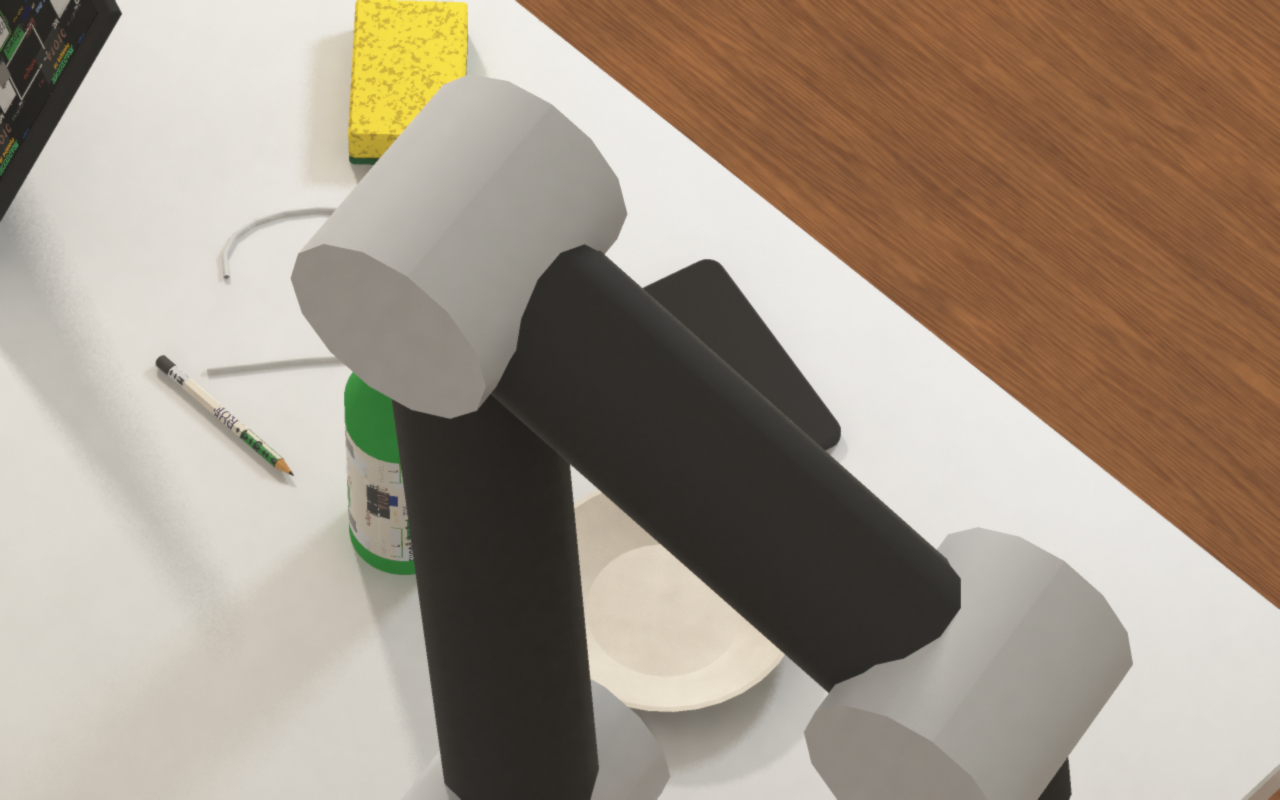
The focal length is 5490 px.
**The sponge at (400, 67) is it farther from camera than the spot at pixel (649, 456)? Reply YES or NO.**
YES.

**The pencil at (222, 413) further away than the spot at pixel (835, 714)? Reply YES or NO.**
YES.

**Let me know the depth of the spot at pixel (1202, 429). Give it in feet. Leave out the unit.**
12.8

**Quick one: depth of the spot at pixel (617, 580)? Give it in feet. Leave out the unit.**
10.1

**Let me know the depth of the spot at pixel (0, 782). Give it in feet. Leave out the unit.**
9.9

